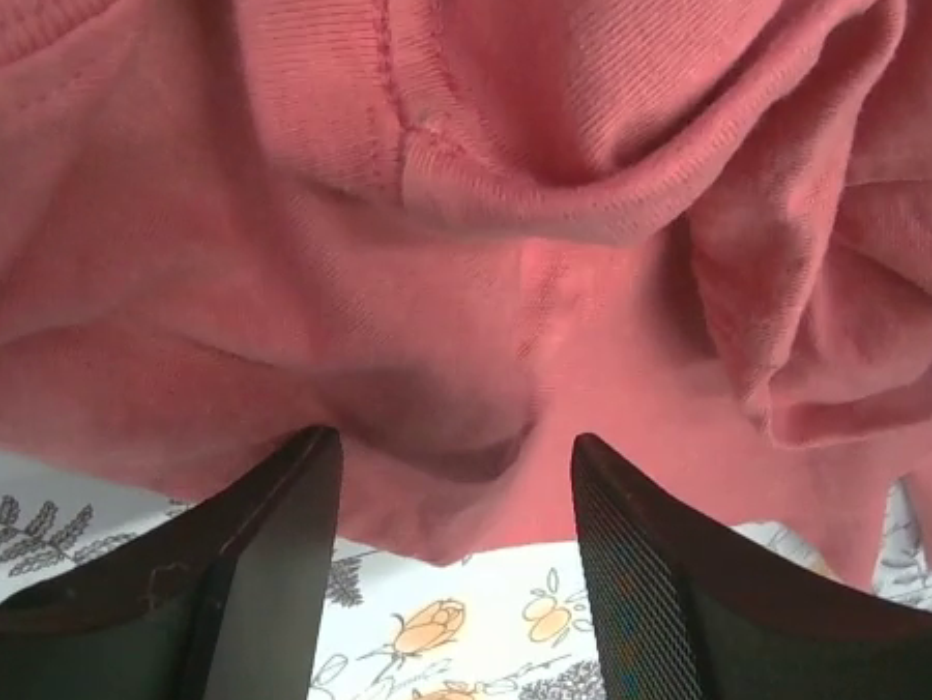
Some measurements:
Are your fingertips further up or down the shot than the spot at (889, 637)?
Up.
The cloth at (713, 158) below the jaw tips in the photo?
No.
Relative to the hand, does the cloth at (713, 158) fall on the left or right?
Right.
